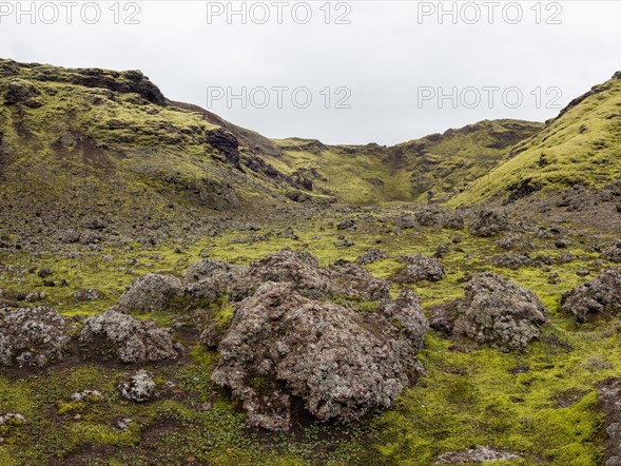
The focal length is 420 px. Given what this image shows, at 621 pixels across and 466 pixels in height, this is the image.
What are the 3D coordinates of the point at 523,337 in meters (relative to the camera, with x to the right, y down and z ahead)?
(13.13, 6.48, 25.75)

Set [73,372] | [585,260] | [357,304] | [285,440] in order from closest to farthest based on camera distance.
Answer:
[285,440]
[73,372]
[357,304]
[585,260]

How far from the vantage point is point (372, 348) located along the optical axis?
21704 millimetres

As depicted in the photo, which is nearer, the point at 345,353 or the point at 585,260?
the point at 345,353

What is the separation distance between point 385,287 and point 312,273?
18.8 ft

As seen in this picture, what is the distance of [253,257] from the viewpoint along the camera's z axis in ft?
205

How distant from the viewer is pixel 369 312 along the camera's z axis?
26315mm

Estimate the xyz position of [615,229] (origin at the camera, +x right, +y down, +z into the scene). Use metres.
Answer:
(47.58, -0.54, 65.25)

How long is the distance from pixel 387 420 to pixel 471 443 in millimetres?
3665

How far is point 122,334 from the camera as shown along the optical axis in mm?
23734

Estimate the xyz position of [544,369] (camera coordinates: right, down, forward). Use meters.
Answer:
(12.83, 7.49, 22.89)

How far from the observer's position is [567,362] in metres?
23.2

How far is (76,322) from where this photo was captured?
26339 mm

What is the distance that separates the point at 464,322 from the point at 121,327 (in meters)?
21.9

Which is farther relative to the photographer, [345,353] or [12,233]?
[12,233]

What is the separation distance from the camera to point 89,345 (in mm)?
23404

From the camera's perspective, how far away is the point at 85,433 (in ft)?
54.3

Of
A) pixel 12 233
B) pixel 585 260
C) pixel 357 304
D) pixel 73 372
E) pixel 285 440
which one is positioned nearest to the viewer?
pixel 285 440

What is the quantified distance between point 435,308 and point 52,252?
2183 inches

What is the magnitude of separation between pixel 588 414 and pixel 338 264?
121ft

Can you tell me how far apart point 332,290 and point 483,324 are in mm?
10066

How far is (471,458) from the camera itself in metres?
16.1

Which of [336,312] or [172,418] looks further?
[336,312]
